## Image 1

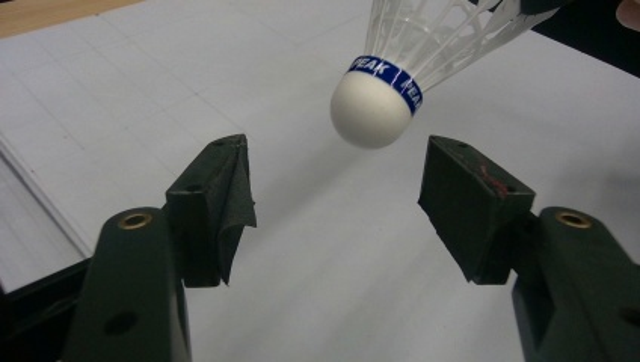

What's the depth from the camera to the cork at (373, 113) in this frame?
~10.5cm
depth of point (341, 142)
~25.8cm
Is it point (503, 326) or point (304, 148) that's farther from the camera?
point (304, 148)
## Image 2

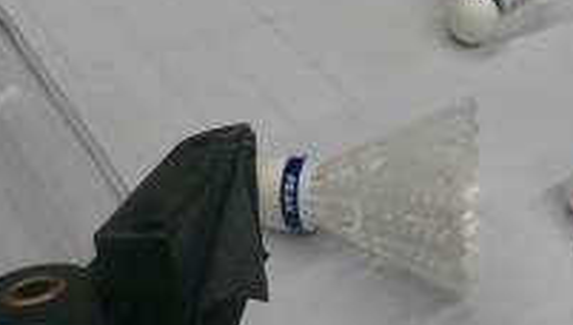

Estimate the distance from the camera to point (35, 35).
~29.2cm
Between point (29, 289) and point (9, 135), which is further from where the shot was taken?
point (9, 135)
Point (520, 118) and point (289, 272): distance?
~13.5cm
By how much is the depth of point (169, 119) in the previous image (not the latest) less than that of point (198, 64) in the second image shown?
4.0cm
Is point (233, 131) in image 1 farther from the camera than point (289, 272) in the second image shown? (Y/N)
Y
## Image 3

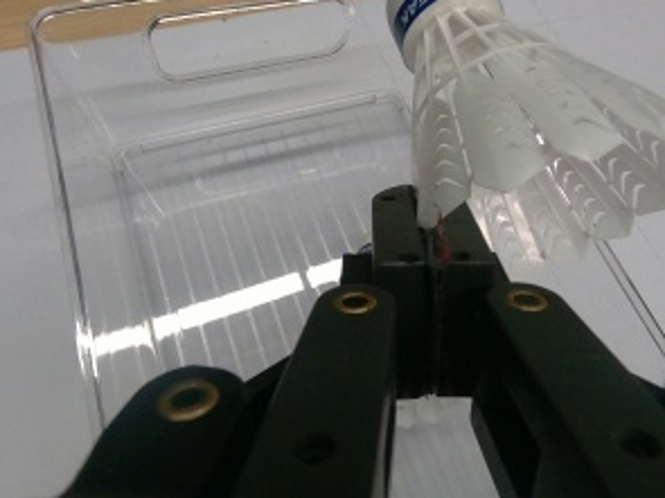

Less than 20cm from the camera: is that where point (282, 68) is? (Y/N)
N
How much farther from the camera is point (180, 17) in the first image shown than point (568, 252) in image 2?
11.7cm
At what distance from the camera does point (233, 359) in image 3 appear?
~20.8cm
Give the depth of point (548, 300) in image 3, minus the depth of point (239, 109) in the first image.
-18.6cm
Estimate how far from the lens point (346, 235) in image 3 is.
~23.6cm
